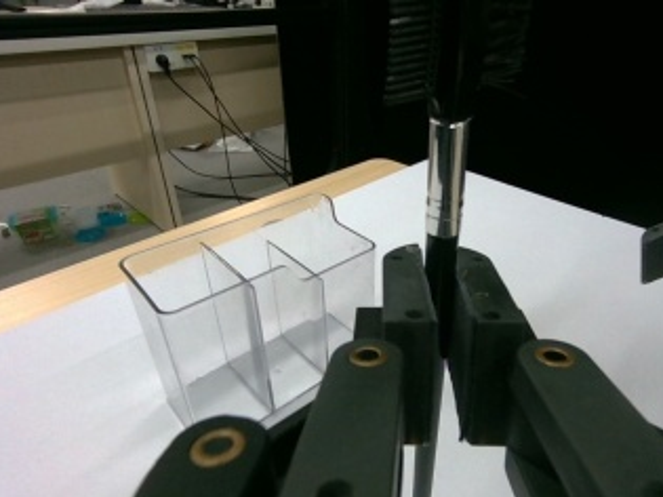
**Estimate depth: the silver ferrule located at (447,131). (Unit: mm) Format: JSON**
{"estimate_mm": 84}

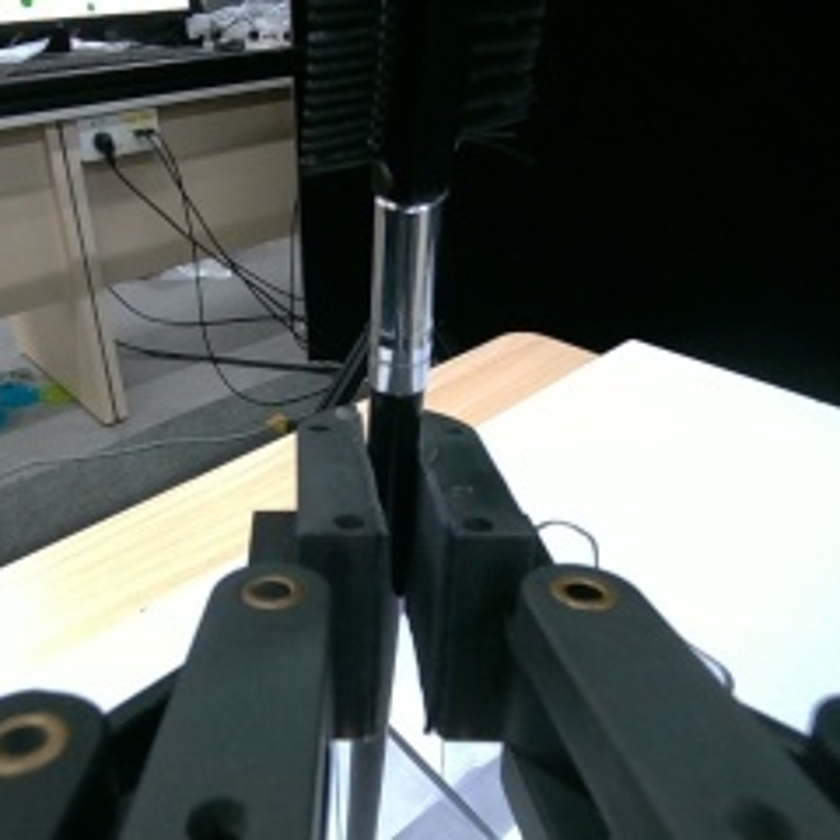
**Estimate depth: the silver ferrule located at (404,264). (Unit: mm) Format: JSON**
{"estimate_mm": 86}

